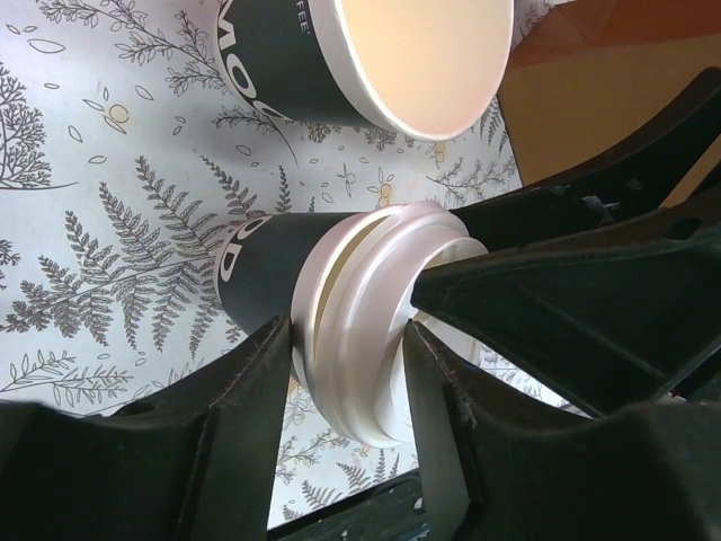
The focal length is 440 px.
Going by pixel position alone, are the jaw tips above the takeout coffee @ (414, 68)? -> No.
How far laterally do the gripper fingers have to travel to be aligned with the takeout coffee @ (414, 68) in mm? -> Around 23 millimetres right.
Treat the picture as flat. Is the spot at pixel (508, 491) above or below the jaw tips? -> The spot at pixel (508, 491) appears below the jaw tips in the picture.
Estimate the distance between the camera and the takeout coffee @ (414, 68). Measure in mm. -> About 158 millimetres from the camera.
